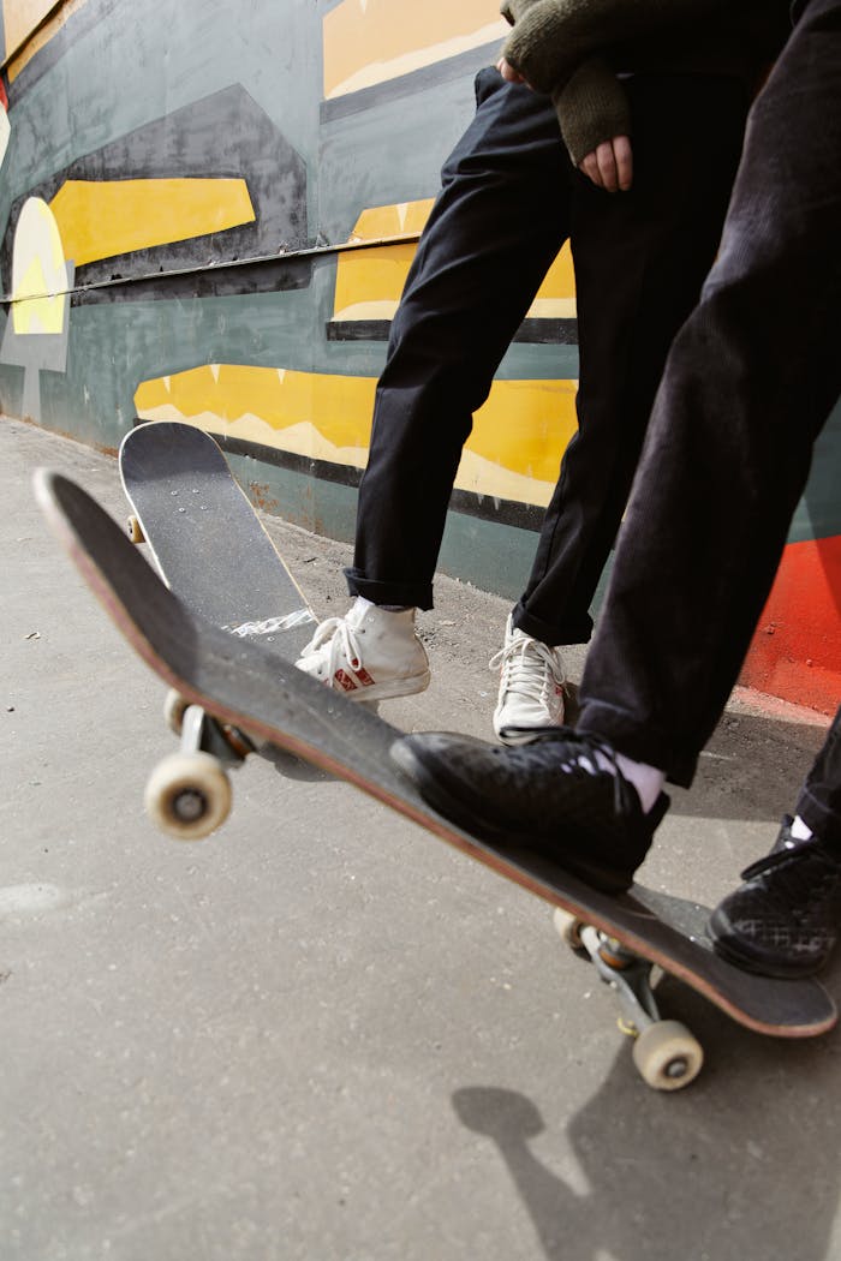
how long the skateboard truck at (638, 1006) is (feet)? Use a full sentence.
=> At full length, the skateboard truck at (638, 1006) measures close to 0.7 ft.
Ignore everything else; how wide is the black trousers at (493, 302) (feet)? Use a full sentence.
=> The width across the black trousers at (493, 302) works out to 1.2 ft.
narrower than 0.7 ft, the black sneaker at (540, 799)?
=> yes
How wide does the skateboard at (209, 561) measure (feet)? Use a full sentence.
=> The real-world width of the skateboard at (209, 561) is close to 0.6 ft.
